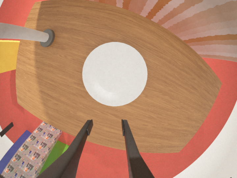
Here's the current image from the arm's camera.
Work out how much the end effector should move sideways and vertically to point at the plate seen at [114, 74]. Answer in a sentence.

Jog 0.2 inches right and 1.3 inches up.

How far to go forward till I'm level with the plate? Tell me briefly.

11.7 inches forward.

